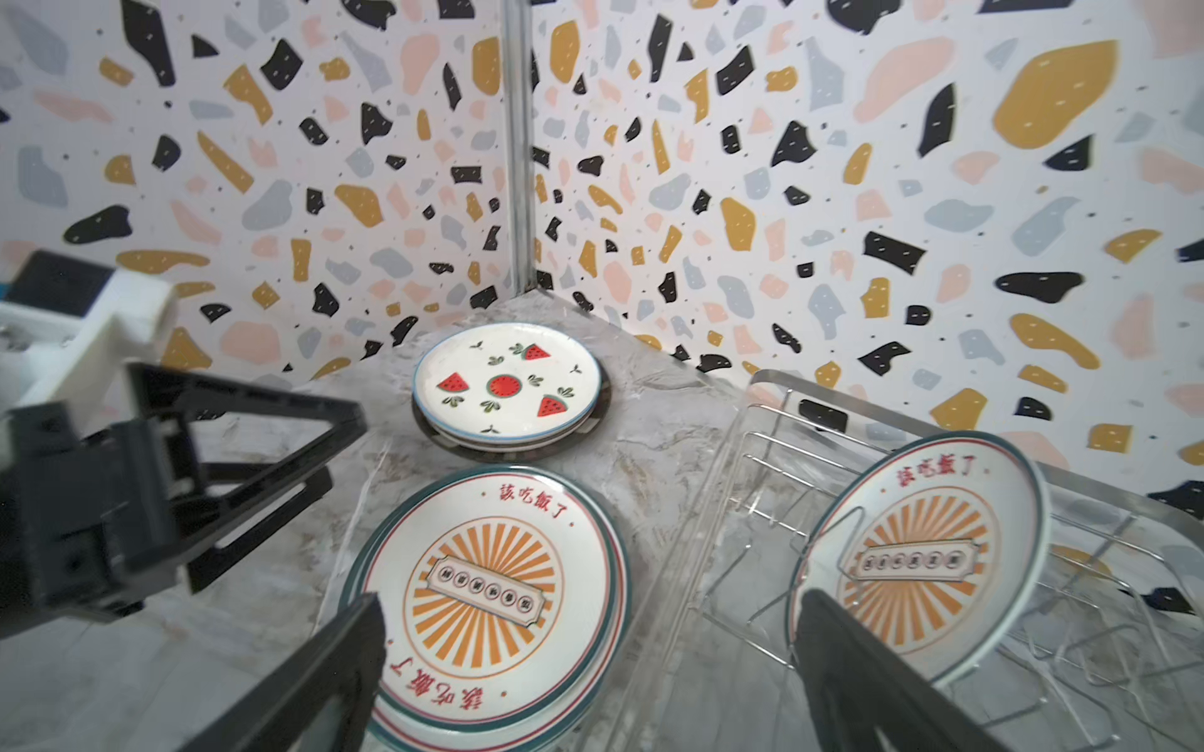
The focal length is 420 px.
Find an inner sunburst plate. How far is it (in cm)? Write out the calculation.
Location: (491, 568)
Opposite edges: (446, 478), (533, 714)
Size in the image = √((533 - 446)² + (714 - 478)²) = 252 px
True size ≈ 17.9 cm
Distance from the camera = focal length · true size / size in the image = 420 · 17.9 / 252 = 29.8 cm
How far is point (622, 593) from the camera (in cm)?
29.8
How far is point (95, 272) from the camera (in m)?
0.189
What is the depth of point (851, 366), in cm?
47.9
